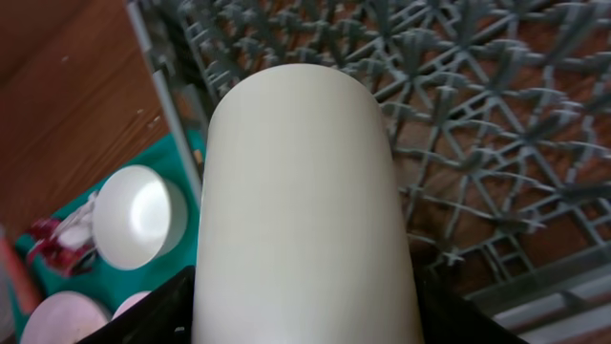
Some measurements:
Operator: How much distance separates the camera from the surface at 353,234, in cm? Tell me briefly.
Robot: The distance between the lens and the surface at 353,234 is 7.4 cm.
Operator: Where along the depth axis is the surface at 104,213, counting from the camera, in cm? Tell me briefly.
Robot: The z-distance from the camera to the surface at 104,213 is 38.2 cm.
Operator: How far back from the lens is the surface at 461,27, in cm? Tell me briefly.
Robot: The surface at 461,27 lies at roughly 27.5 cm from the camera.
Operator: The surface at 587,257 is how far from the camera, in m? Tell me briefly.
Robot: From the viewpoint of this photo, the surface at 587,257 is 0.237 m away.
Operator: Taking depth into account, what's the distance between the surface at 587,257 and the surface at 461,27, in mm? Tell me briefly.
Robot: The estimated distance from the surface at 461,27 to the surface at 587,257 is 214 mm.
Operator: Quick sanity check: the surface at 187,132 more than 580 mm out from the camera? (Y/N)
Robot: N
